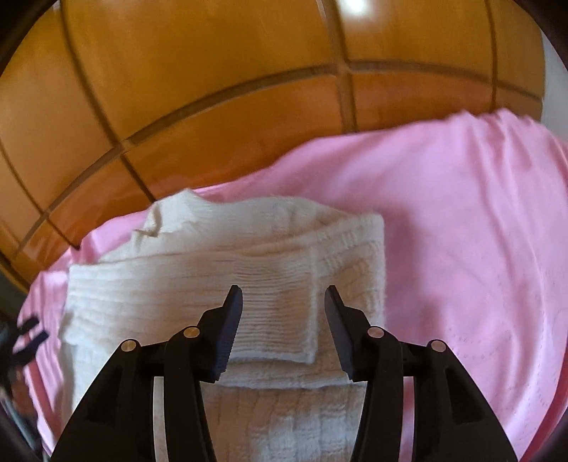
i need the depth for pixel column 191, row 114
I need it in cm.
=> 27.7 cm
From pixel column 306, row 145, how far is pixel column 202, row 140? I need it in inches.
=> 6.6 in
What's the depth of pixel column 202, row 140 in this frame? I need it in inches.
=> 12.3 in
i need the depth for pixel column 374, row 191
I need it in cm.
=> 22.2 cm
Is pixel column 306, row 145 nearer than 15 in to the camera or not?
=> Yes
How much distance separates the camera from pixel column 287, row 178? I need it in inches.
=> 10.9 in
